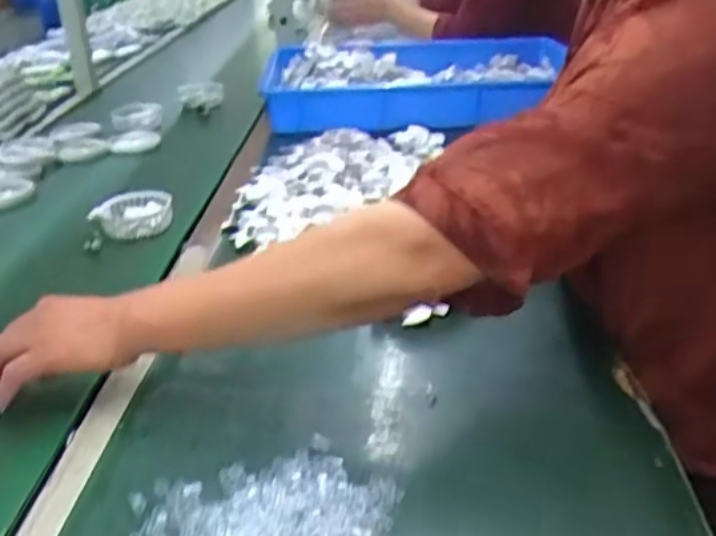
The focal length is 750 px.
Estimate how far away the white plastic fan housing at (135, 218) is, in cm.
94.4
